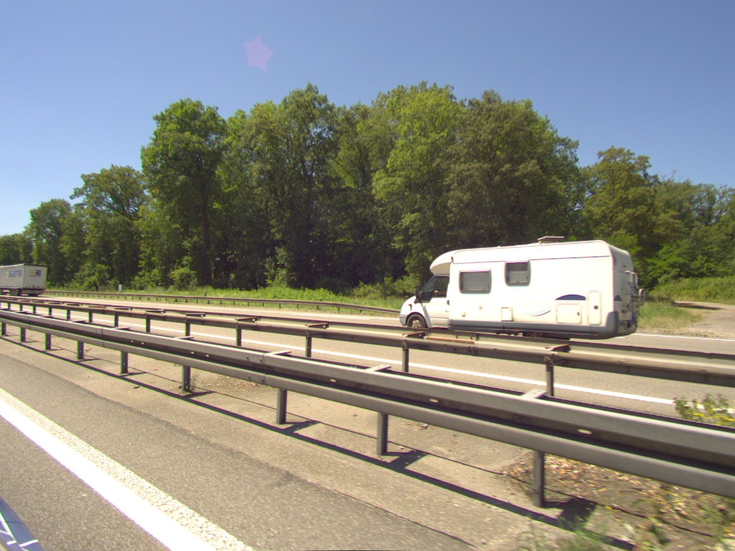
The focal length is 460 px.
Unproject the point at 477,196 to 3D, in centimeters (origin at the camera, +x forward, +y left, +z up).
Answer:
(3442, -820, 576)

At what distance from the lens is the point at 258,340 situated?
1219cm

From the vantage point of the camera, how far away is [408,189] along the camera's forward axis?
4599cm

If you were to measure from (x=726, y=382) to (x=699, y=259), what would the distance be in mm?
6555

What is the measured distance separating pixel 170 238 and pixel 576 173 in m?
64.4

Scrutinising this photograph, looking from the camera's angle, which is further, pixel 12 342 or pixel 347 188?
pixel 347 188

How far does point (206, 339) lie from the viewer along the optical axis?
39.2ft

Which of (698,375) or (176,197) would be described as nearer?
(698,375)

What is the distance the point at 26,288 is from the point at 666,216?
240 feet

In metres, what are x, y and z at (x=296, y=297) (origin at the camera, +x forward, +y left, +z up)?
(40.71, 6.38, -1.90)

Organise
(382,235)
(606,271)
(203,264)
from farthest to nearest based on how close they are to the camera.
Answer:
(203,264)
(382,235)
(606,271)

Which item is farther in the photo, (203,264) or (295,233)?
(203,264)

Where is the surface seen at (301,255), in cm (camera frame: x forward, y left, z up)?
(5260, 772, 221)

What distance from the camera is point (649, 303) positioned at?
1033cm

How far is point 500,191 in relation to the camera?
38.2 meters

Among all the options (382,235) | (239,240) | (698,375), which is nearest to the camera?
(698,375)

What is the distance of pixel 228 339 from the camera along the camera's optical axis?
12.1 meters

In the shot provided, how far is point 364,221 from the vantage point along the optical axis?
165 ft

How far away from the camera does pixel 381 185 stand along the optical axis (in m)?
47.6

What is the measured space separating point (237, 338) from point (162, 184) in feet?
179

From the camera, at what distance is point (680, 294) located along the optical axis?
10.0 meters

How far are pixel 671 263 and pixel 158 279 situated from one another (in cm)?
8078

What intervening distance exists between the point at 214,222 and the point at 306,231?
84.6 ft
